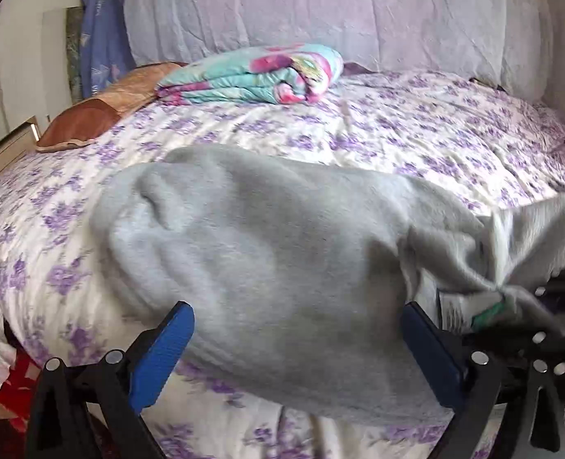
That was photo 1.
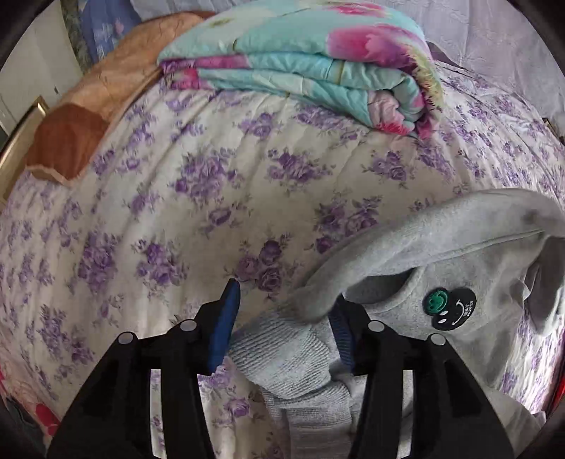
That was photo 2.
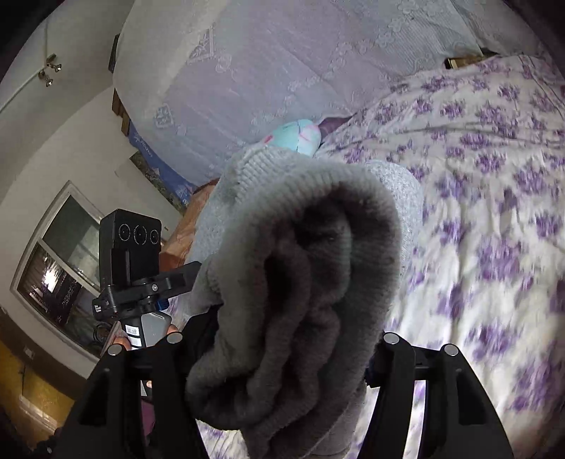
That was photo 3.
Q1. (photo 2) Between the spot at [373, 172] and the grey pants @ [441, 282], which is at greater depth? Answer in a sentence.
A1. The spot at [373, 172] is further.

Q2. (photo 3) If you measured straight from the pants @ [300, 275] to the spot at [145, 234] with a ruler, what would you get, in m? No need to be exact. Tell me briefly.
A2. roughly 0.21 metres

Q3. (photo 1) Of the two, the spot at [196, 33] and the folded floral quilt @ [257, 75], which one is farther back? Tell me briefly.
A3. The spot at [196, 33], I'd say.

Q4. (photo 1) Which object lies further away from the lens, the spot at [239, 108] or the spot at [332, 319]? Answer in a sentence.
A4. The spot at [239, 108] is deeper.

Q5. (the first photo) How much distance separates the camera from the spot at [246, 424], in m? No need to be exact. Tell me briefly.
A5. Approximately 0.11 metres.

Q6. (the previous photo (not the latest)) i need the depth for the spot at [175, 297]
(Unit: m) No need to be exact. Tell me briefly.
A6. About 0.16 metres from the camera.

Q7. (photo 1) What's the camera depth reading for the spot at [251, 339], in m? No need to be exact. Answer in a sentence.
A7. The camera is 0.12 metres from the spot at [251, 339].

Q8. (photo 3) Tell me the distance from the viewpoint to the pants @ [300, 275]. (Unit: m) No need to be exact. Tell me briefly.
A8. Around 0.07 metres.

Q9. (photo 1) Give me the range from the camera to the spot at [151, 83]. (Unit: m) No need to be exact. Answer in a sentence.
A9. That's 0.61 metres.

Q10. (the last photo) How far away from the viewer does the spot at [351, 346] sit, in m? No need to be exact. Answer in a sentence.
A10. It's about 0.07 metres away.

